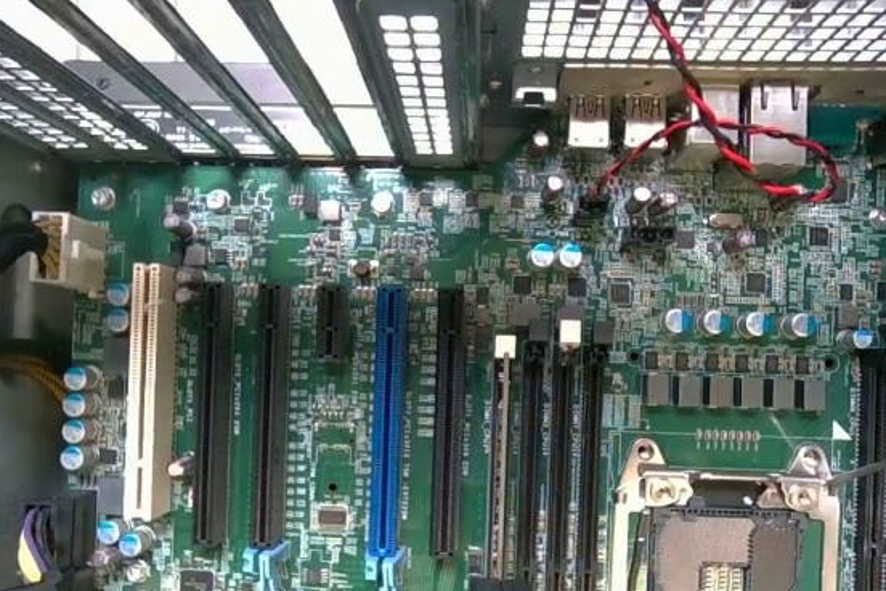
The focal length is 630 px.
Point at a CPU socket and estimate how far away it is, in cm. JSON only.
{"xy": [726, 570], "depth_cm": 21.4}
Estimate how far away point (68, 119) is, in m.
0.187
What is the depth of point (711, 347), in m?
0.216
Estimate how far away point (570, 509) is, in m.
0.216
